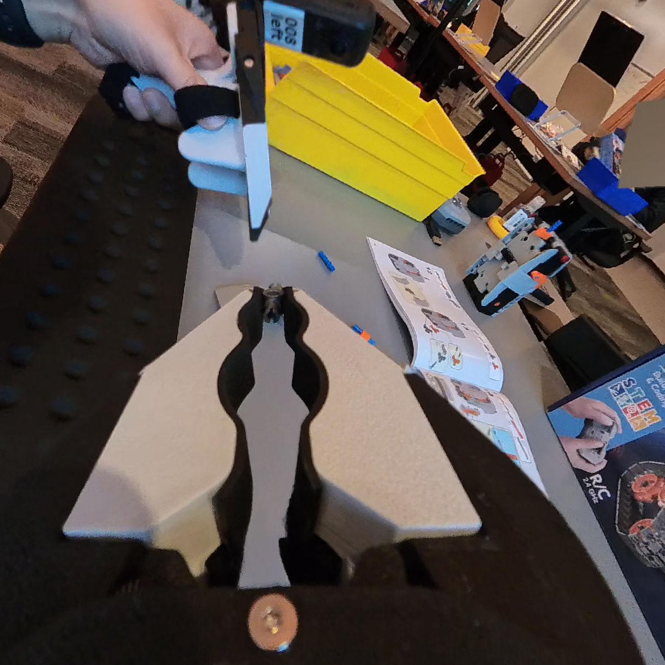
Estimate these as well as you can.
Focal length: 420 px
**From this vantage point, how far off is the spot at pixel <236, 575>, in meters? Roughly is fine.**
0.20

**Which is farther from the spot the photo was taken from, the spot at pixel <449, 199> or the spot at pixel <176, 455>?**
spot at pixel <449, 199>

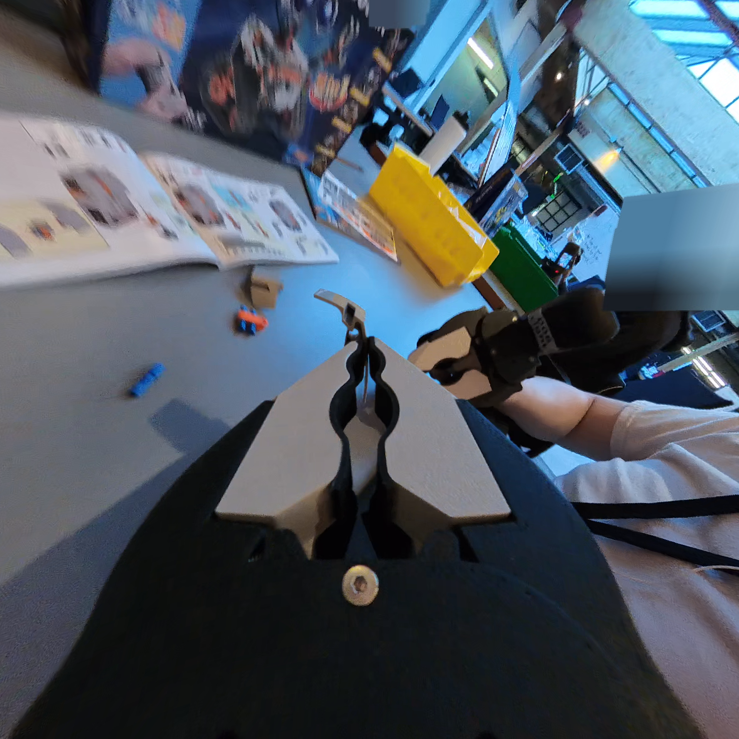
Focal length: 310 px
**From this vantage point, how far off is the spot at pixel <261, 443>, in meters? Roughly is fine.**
0.08

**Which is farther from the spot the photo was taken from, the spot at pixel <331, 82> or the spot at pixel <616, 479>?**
spot at pixel <331, 82>

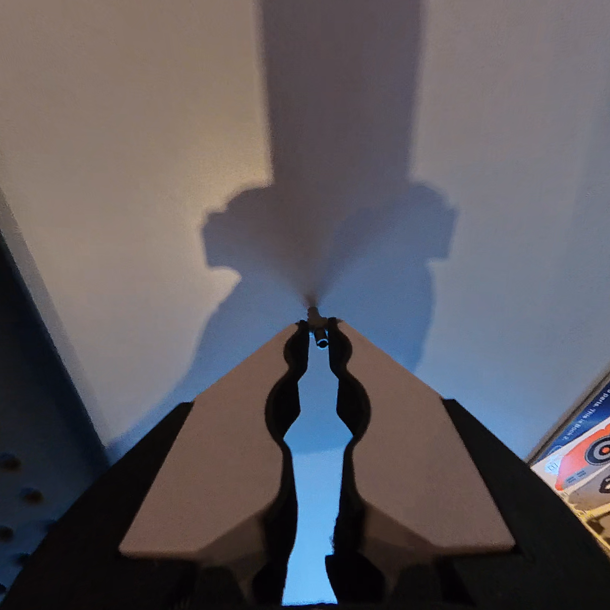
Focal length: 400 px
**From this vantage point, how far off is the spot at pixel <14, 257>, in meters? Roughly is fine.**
0.16

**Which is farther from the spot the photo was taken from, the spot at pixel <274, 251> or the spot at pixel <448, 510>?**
spot at pixel <274, 251>

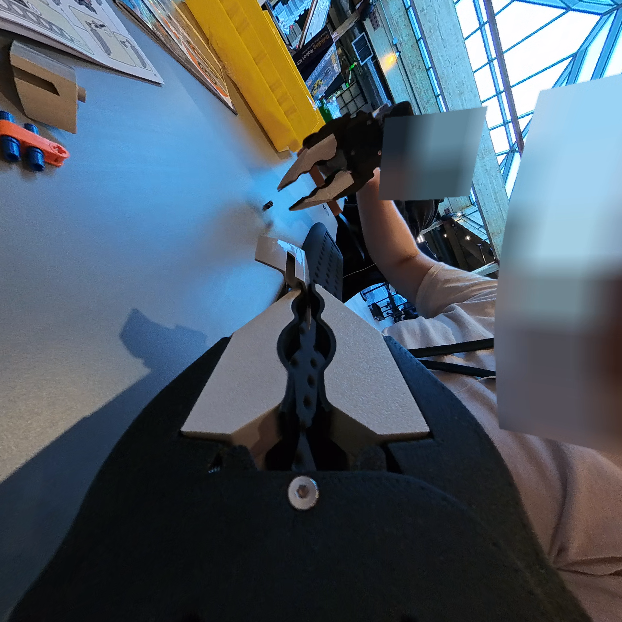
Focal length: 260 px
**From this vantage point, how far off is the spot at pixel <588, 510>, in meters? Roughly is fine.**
0.21

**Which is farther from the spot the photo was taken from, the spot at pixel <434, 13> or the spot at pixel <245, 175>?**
spot at pixel <434, 13>

